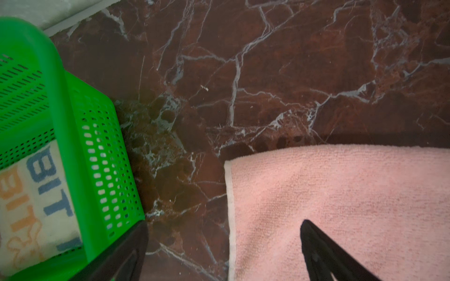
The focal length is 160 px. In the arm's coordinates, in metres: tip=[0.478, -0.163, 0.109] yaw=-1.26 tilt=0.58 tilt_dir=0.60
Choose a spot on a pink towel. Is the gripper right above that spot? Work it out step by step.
Pink towel: at (372, 193)
Where the gripper would land: (236, 195)
Offset right in the image ≈ 0.140 m
Offset up in the image ≈ 0.003 m
Image right, in the arm's axes = (cos(yaw), sin(yaw)) = (cos(-1.26), sin(-1.26)) = (0.306, -0.952)
Image up, in the arm's axes = (-sin(yaw), cos(yaw)) = (0.952, 0.306)
Move = offset right · image right + offset up · image up = 0.140 · (0.306, -0.952) + 0.003 · (0.952, 0.306) = (0.046, -0.132) m
New position = tip + move = (0.478, -0.163) + (0.046, -0.132) = (0.524, -0.295) m
Distance to move = √(0.046² + (-0.132)²) = 0.140 m
Lined up (within 0.02 m)? 0.140 ≥ 0.02, so no
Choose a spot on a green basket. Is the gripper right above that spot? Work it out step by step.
Green basket: at (50, 106)
Where the gripper would land: (236, 195)
Offset right in the image ≈ -0.132 m
Offset up in the image ≈ 0.077 m
Image right, in the arm's axes = (cos(yaw), sin(yaw)) = (cos(-1.26), sin(-1.26)) = (0.306, -0.952)
Image up, in the arm's axes = (-sin(yaw), cos(yaw)) = (0.952, 0.306)
Move = offset right · image right + offset up · image up = -0.132 · (0.306, -0.952) + 0.077 · (0.952, 0.306) = (0.033, 0.149) m
New position = tip + move = (0.478, -0.163) + (0.033, 0.149) = (0.511, -0.014) m
Distance to move = √(0.033² + 0.149²) = 0.153 m
Lined up (within 0.02 m)? 0.153 ≥ 0.02, so no
